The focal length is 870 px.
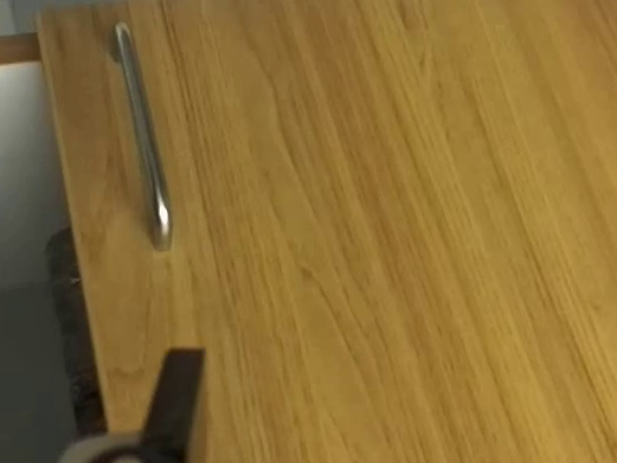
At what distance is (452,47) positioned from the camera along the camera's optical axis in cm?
45.3

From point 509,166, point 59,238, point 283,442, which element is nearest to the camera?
point 283,442

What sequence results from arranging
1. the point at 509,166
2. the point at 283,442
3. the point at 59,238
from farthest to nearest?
1. the point at 59,238
2. the point at 509,166
3. the point at 283,442

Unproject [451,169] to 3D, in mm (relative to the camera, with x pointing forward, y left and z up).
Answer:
(421, -68, 29)

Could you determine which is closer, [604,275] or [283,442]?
[283,442]

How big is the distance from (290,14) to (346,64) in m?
0.04

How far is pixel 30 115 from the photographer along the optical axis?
466 millimetres

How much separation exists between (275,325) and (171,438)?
24.9 centimetres

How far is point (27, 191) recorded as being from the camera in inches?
21.35

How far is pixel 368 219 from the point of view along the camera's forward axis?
40.2 centimetres

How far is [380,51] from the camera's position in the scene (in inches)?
17.50

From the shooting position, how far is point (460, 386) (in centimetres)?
37.3

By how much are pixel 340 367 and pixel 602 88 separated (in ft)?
0.69

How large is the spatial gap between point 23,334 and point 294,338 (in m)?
0.36

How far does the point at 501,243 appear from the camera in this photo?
0.41 m

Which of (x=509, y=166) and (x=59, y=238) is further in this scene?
(x=59, y=238)

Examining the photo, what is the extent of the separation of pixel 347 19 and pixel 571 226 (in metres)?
0.15

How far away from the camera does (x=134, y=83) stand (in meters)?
0.38

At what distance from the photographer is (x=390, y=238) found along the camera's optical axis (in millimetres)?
399

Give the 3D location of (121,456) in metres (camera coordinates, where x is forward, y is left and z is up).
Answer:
(0.114, 0.025, -0.030)

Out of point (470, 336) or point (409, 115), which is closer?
point (470, 336)

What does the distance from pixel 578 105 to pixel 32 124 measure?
28.8cm

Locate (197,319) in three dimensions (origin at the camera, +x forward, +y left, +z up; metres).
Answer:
(0.366, 0.048, -0.037)
